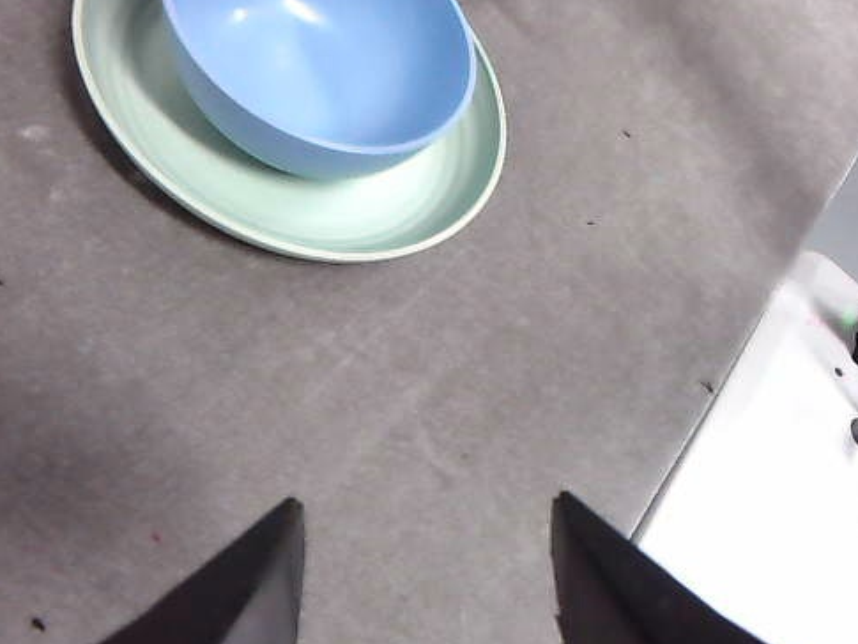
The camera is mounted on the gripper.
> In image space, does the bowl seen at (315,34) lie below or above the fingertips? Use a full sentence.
In the camera image, the bowl seen at (315,34) is above the fingertips.
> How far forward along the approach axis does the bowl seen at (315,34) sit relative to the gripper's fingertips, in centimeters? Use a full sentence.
Only counting the approach direction, the bowl seen at (315,34) is forward of the fingertip plane by 32.5 cm.
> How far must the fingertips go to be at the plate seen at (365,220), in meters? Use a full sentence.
The distance separating the plate seen at (365,220) from the fingertips is 0.262 m.
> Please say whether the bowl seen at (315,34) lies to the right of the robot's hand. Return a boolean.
false
